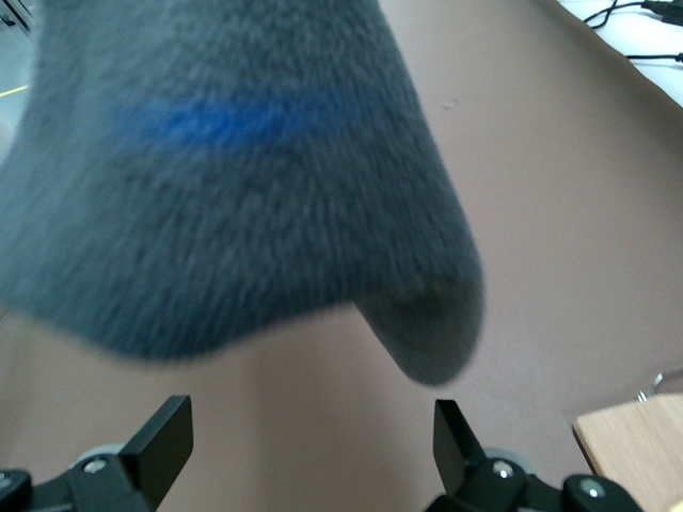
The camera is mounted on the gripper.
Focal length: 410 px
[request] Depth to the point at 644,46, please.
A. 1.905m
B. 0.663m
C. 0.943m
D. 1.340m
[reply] B.
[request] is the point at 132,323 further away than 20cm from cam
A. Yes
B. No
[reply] B.
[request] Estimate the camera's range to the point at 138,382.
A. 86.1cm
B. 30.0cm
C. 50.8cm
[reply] C.
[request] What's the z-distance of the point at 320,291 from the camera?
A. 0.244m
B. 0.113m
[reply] B.
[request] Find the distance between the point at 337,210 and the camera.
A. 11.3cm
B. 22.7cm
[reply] A.
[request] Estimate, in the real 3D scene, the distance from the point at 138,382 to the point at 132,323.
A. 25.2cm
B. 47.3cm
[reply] B.
